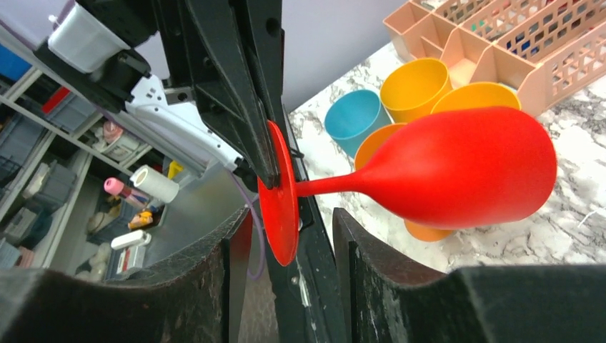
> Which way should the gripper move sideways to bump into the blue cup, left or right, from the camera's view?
Right.
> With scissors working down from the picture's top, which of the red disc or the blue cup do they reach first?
The blue cup.
